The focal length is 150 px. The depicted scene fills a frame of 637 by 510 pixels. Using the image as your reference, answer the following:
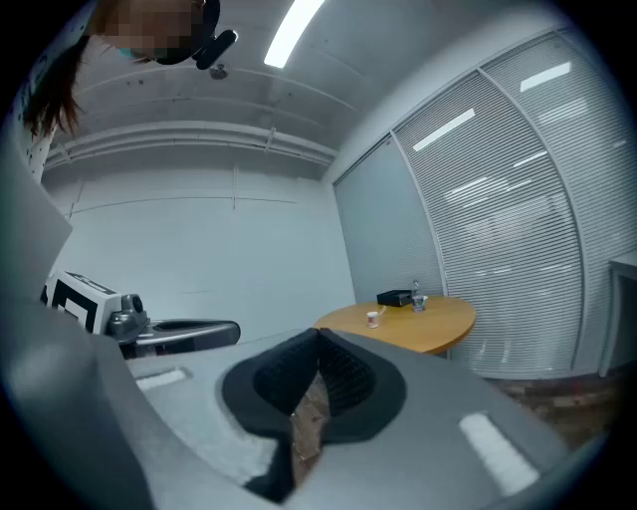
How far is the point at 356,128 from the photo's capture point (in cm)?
165.9

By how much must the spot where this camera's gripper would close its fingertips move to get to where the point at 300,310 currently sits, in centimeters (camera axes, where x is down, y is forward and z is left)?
(62.3, 161.3, 21.4)

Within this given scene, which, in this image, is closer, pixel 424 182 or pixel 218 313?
pixel 424 182

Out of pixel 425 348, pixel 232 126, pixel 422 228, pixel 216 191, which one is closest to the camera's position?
pixel 425 348

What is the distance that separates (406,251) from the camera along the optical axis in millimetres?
1307

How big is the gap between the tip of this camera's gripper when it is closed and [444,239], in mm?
1369

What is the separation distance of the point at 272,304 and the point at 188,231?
4.159 ft

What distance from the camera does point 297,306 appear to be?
67.72 inches

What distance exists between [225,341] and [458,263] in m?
1.42

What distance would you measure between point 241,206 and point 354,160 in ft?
5.14

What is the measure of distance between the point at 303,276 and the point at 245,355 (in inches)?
71.27

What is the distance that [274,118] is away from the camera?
6.186 feet

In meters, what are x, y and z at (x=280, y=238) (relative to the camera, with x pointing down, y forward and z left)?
(-0.191, 1.857, 0.486)

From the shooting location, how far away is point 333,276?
204.5 centimetres

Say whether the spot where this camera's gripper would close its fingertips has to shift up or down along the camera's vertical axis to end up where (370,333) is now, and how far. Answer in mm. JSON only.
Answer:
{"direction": "down", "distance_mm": 335}

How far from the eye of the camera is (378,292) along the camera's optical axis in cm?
160.5

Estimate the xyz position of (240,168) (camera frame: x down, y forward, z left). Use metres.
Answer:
(-1.216, 1.841, 1.120)

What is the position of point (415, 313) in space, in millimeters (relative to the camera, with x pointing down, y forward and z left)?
(357, 773, -580)

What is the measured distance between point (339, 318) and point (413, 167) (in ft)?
4.82

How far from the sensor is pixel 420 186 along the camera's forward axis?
1.13 m

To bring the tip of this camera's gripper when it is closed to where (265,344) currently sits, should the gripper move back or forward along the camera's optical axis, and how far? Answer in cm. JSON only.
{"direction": "back", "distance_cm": 2.6}

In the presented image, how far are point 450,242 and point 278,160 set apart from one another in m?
2.53

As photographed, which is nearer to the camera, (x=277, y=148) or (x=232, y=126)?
(x=232, y=126)

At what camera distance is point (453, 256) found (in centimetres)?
94.7

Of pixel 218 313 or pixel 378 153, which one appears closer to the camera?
pixel 218 313

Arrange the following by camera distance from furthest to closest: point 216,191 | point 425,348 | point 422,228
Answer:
point 216,191 → point 422,228 → point 425,348

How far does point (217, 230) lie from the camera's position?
1530 millimetres
